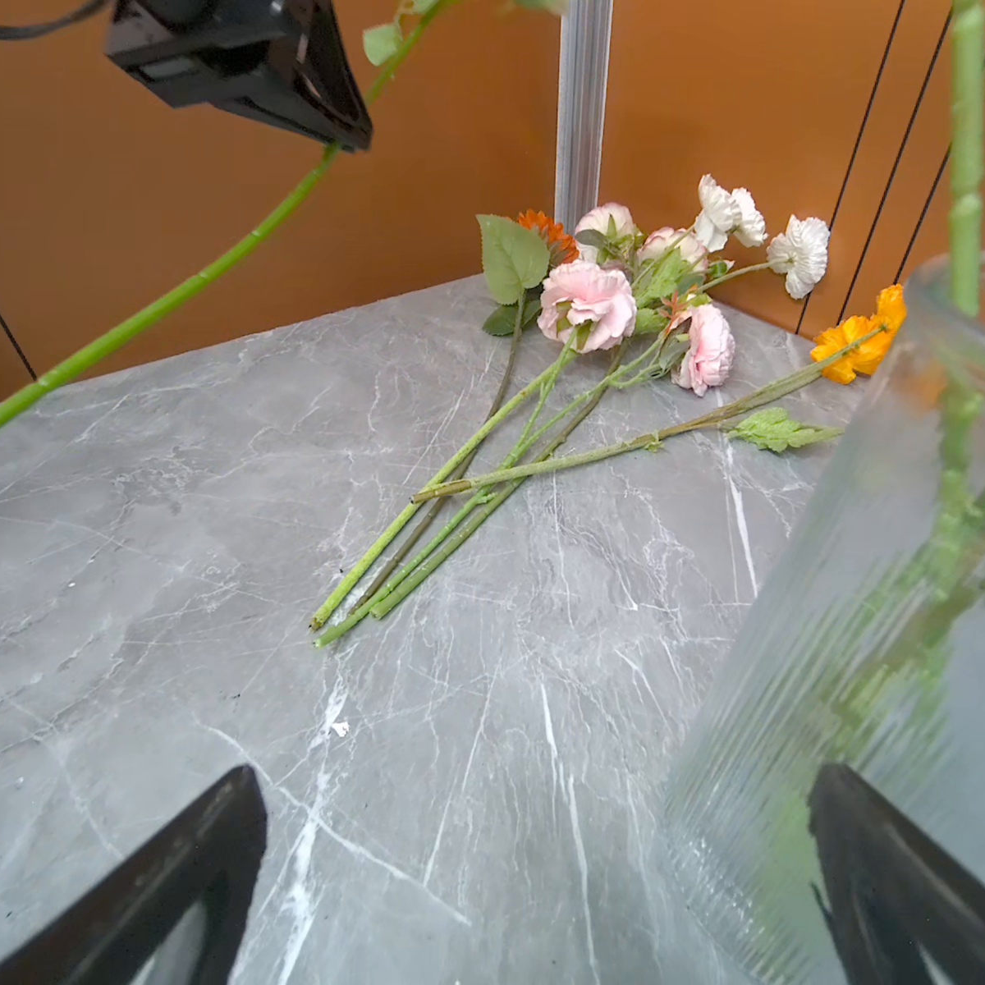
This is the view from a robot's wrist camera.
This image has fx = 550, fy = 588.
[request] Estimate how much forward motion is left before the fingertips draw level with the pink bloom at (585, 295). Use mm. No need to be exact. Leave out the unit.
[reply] 384
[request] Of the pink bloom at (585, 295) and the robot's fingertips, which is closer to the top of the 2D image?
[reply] the pink bloom at (585, 295)
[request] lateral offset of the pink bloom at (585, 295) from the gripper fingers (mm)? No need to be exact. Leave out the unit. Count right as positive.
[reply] 43
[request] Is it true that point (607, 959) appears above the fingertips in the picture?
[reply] no
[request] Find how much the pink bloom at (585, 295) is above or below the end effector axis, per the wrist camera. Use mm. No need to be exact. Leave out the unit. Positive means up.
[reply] 10
